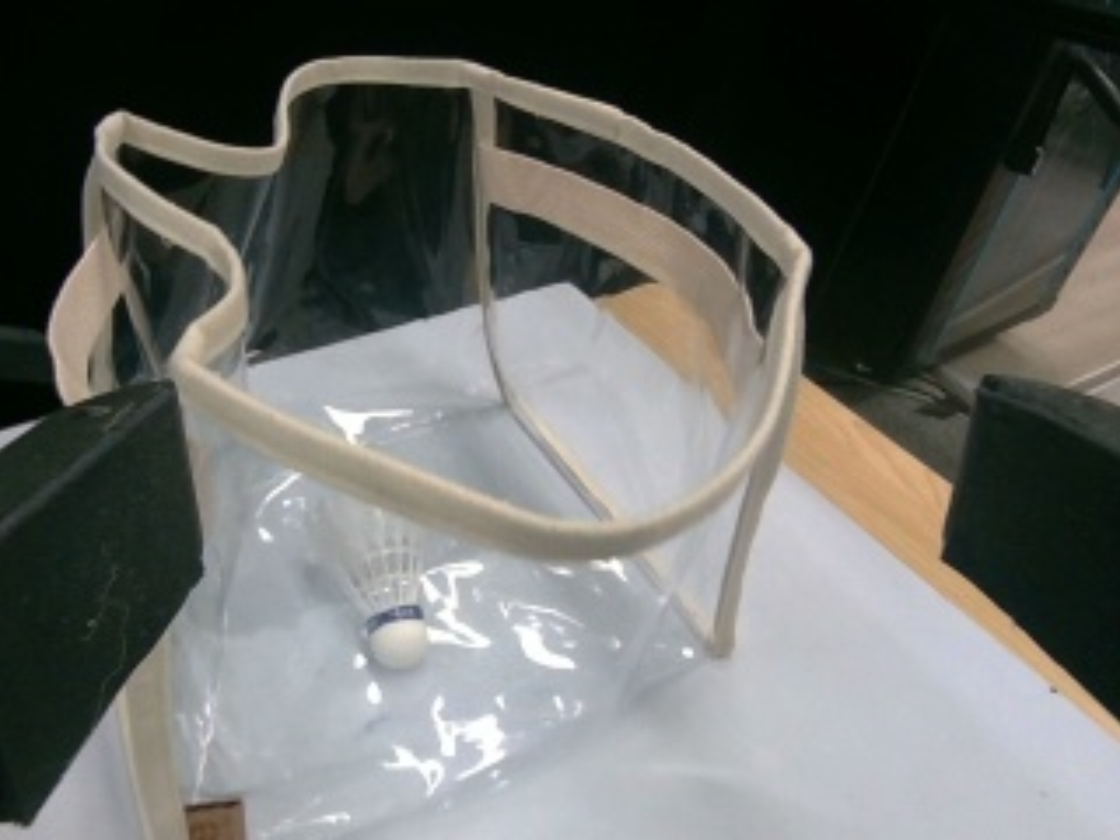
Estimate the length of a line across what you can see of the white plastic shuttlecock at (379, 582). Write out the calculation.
True span ≈ 3.7 cm
Edges: (346, 583), (419, 581)
Apparent span = sqrt((419 - 346)^2 + (583 - 581)^2) = 73 px
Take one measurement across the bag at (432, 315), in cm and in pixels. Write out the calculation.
True span ≈ 31.6 cm
Edges: (385, 60), (517, 772)
Apparent span = sqrt((517 - 385)^2 + (772 - 60)^2) = 724 px
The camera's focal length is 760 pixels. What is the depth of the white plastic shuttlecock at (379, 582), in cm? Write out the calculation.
Distance from the camera = focal length * true span / apparent span = 760 * 3.7 / 73 = 38.5 cm
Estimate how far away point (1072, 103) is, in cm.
125.5
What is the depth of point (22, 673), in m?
0.06
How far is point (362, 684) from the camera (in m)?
0.34
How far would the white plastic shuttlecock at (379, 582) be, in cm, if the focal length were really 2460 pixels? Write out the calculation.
Distance from the camera = focal length * true span / apparent span = 2460 * 3.7 / 73 = 124.7 cm
